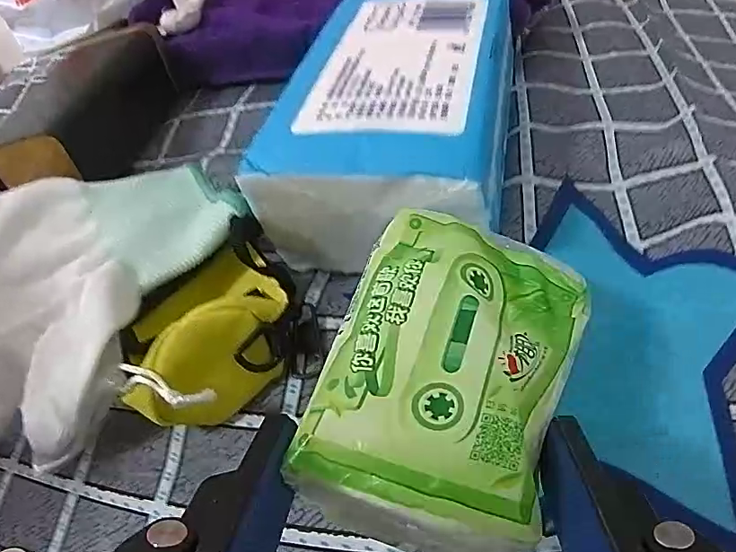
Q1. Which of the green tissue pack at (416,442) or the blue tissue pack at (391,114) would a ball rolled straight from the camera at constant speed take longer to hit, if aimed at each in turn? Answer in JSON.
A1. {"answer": "the blue tissue pack"}

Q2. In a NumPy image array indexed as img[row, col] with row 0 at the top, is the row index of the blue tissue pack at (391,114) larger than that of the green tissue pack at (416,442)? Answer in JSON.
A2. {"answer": "no"}

